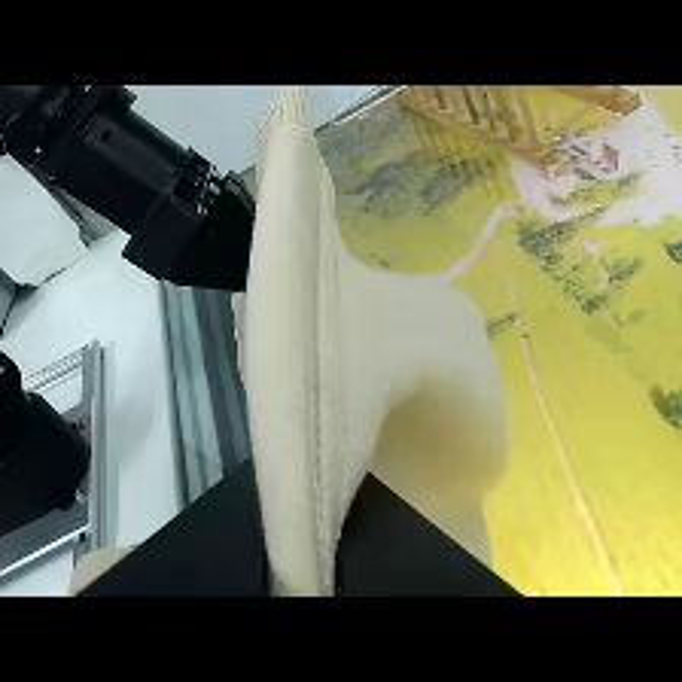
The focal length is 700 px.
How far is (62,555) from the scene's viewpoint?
645 millimetres

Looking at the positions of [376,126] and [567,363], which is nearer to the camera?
[567,363]

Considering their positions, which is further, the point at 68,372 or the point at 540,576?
the point at 68,372

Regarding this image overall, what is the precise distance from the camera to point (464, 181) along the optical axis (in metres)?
0.793

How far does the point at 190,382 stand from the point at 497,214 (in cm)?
36.8

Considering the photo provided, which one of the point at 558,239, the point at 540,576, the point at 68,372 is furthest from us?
the point at 68,372

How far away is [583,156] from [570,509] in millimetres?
429

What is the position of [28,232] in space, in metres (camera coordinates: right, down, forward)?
(-0.439, -0.240, 1.148)

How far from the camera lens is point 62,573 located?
0.630m

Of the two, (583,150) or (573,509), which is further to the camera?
(583,150)

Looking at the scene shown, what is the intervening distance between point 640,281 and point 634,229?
7.1 centimetres

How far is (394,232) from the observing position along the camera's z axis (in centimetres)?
78.5

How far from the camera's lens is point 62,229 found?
3.856 ft

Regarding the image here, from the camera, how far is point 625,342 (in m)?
0.523

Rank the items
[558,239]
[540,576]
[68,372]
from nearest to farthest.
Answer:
1. [540,576]
2. [558,239]
3. [68,372]

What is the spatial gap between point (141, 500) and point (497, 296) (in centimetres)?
37.6

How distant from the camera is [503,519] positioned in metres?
0.468

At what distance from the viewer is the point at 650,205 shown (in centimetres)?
61.7

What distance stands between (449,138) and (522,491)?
0.560 m

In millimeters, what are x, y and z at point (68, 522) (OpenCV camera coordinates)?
(-216, 136, 663)

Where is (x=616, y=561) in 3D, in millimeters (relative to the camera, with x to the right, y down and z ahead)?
(188, 108, 412)

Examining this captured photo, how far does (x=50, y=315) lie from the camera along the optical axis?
42.14 inches

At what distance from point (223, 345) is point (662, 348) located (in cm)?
44.5
